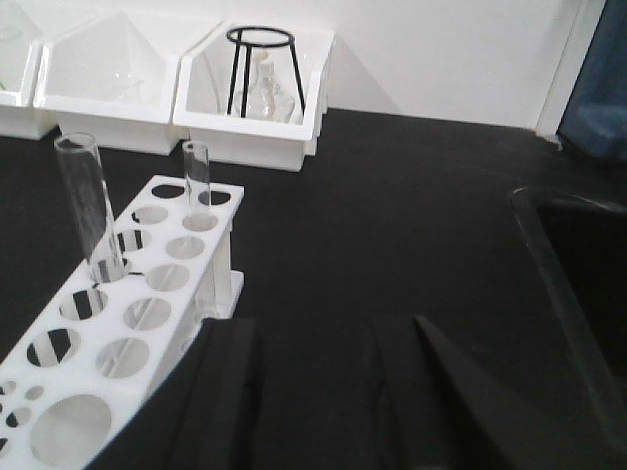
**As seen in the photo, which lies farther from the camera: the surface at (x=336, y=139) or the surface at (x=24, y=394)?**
surface at (x=336, y=139)

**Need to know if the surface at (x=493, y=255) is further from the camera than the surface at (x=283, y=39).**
No.

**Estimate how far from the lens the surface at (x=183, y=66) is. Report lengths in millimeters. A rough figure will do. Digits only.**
548

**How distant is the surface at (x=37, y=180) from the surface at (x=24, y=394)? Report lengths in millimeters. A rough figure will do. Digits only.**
377

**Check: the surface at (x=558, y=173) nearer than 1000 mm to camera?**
Yes.

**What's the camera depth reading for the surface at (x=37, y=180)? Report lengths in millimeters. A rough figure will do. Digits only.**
530

